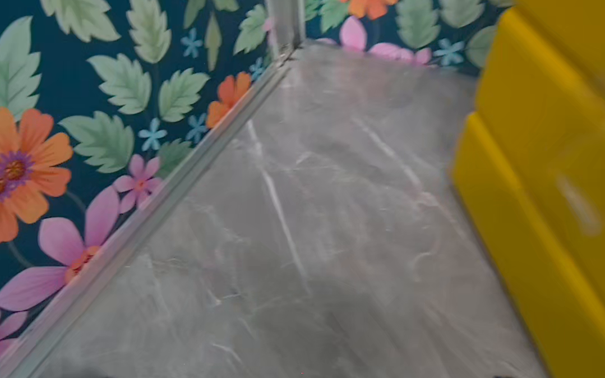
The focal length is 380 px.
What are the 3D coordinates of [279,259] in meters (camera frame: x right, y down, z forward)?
(-0.019, 0.055, 0.311)

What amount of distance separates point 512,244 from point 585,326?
0.219 feet

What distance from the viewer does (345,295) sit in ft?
0.942

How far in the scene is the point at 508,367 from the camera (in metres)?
0.248

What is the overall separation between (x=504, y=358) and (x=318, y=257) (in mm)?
147

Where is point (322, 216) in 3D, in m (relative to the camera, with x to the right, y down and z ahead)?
(0.018, 0.023, 0.334)

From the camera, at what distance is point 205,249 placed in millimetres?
322

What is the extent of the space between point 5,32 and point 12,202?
119mm

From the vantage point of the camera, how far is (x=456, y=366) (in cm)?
25.0

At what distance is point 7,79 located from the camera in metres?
0.273

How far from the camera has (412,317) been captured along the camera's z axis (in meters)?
0.273

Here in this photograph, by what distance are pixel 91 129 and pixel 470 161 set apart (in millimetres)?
325

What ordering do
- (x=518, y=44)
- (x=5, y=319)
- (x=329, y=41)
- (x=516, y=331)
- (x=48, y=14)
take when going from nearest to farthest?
(x=518, y=44), (x=516, y=331), (x=48, y=14), (x=5, y=319), (x=329, y=41)

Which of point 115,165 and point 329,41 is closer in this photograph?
point 115,165

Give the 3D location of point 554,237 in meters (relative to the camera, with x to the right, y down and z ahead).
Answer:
(0.148, 0.027, 0.216)

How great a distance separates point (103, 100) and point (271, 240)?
0.190 metres

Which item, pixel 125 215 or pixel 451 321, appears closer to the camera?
pixel 451 321

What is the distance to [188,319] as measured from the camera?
284mm

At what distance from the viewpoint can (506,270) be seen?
268 mm

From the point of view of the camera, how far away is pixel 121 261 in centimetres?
32.7

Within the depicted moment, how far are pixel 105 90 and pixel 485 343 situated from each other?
36.1cm

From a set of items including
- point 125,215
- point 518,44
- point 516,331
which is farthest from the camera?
point 125,215

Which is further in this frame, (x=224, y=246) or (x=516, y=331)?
(x=224, y=246)
